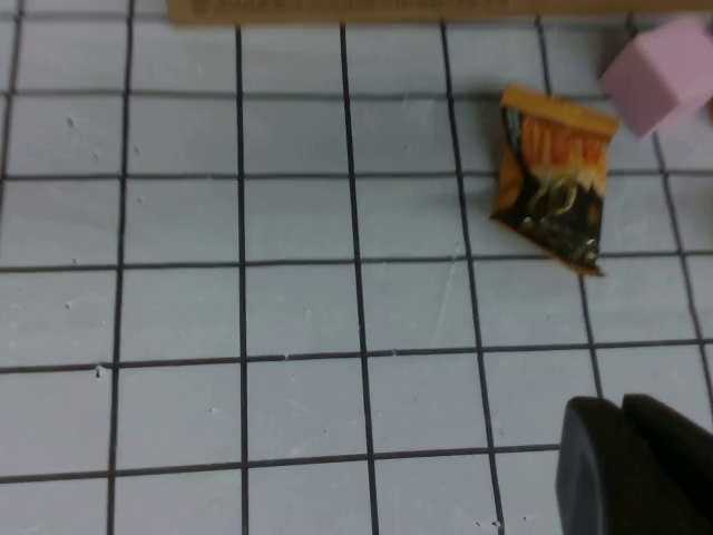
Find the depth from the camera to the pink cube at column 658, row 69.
About 29.3 cm
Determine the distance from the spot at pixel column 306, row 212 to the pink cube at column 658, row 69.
About 16.4 cm
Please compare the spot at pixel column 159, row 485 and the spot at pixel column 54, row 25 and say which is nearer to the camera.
The spot at pixel column 159, row 485
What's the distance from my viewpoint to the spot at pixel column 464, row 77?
About 32.2 cm
